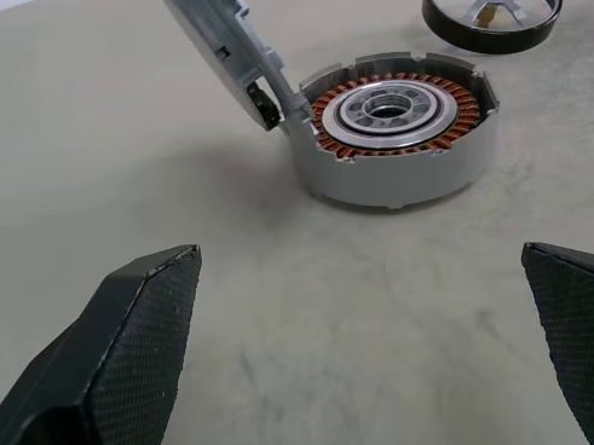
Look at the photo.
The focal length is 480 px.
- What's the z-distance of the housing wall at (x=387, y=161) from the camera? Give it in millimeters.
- The depth is 146 millimeters.
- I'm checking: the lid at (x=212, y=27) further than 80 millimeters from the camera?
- Yes.
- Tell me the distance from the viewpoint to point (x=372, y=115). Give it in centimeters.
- That's 17.6 centimeters.
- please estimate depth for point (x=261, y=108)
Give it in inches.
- Its depth is about 5.3 inches.
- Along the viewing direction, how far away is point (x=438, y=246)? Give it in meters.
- About 0.147 meters from the camera.
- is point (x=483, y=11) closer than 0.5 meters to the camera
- Yes.
